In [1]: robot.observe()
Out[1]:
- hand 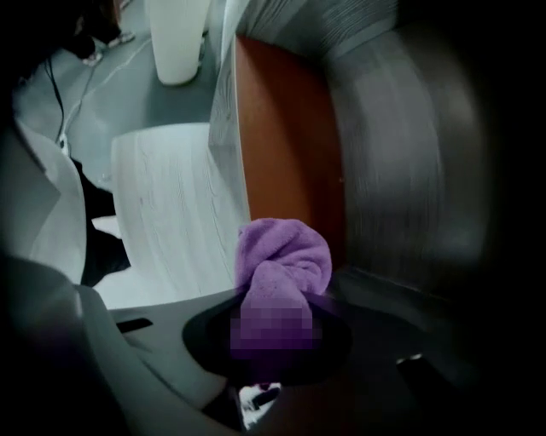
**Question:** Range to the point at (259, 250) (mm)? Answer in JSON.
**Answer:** {"result_mm": 98}

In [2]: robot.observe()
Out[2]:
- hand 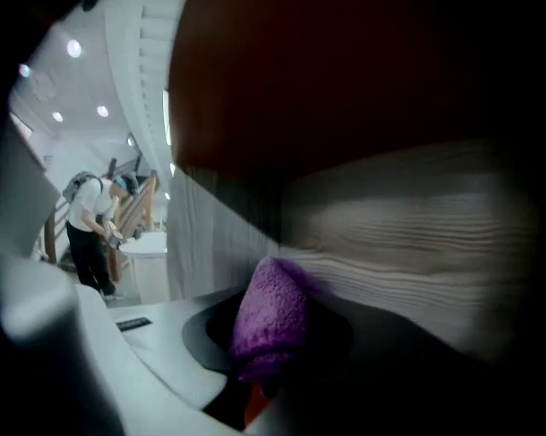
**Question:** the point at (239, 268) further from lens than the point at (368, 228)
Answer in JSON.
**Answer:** {"result": true}

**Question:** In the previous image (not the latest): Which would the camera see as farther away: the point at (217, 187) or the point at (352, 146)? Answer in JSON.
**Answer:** {"result": "point at (217, 187)"}

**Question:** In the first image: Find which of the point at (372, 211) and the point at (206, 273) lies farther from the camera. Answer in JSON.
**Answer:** {"result": "point at (206, 273)"}

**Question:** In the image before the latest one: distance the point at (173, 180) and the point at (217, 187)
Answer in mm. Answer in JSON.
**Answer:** {"result_mm": 125}

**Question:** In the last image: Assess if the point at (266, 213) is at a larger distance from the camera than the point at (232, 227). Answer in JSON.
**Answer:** {"result": true}

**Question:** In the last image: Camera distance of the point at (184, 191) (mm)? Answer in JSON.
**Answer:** {"result_mm": 109}

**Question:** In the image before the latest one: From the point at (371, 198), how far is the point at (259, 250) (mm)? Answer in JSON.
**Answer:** {"result_mm": 138}

